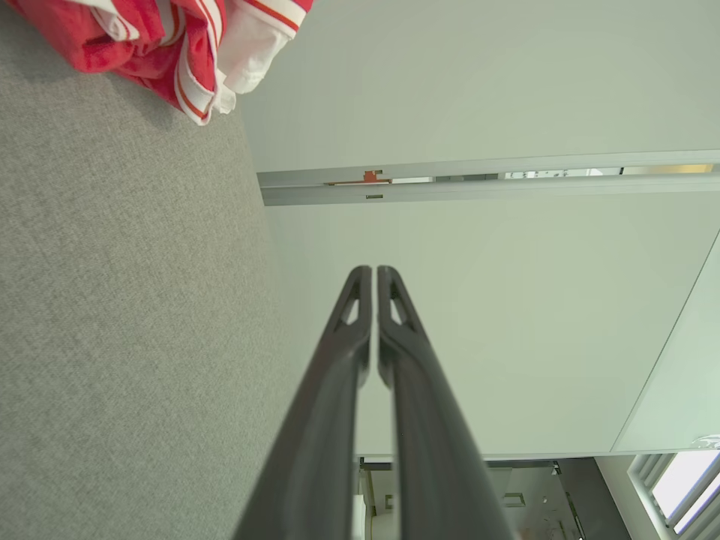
Pixel 193,418 from the garment at 166,37, distance in mm? Digits only. -> 240
Is the distance from the camera to pixel 155,67 greater than the distance to pixel 659,397? Answer yes or no. -> No
Check which of pixel 193,418 and the garment at 166,37 is farther from the camera. -> pixel 193,418
How far would I have to move to get from pixel 155,67 to pixel 406,257 in a straight line in mm? Digits only. -> 682
